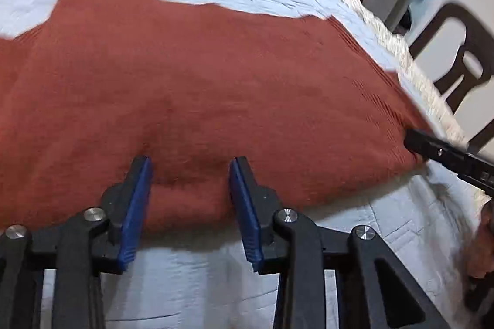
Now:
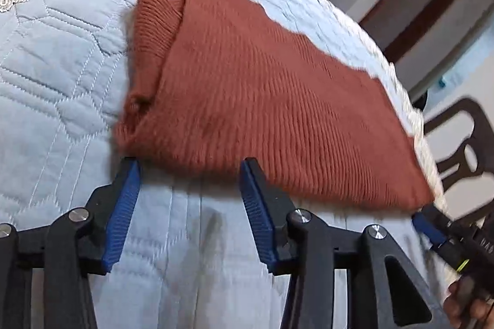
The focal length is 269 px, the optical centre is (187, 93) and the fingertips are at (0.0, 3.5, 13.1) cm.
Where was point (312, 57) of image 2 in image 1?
[229, 26]
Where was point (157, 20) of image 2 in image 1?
[1, 71]
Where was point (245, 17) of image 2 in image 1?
[121, 15]
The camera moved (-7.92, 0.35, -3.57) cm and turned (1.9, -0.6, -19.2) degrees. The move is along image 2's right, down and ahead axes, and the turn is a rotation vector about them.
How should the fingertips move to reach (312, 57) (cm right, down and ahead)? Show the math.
Match in image 1: (229, 26)
Lens distortion: too large to triangulate
Depth ≈ 25.4 cm
Right of the camera ≈ 12.8 cm
Down from the camera ≈ -3.7 cm
Offset = (right, down, depth) - fingertips = (12.8, -3.7, 25.4) - (0.0, 3.5, 13.1) = (12.8, -7.2, 12.3) cm
Would the fingertips close on that exact spot? no
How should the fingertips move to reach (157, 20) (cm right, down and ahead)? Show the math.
Match in image 1: (1, 71)
Lens distortion: too large to triangulate
Depth ≈ 17.3 cm
Right of the camera ≈ -2.0 cm
Down from the camera ≈ -4.9 cm
Offset = (right, down, depth) - fingertips = (-2.0, -4.9, 17.3) - (0.0, 3.5, 13.1) = (-2.0, -8.4, 4.2) cm
Would the fingertips close on that exact spot? no
